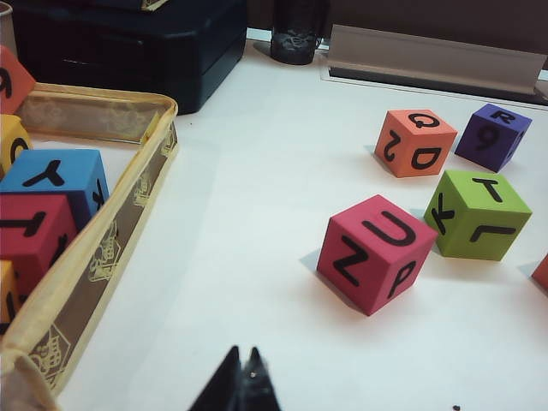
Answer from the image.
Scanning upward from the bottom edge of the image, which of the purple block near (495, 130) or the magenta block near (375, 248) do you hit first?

the magenta block

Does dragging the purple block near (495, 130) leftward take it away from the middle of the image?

no

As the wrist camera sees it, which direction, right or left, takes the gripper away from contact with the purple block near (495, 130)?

left

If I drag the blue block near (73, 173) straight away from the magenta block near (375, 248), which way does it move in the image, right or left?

left

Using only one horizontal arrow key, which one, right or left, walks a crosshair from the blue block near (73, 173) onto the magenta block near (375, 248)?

right

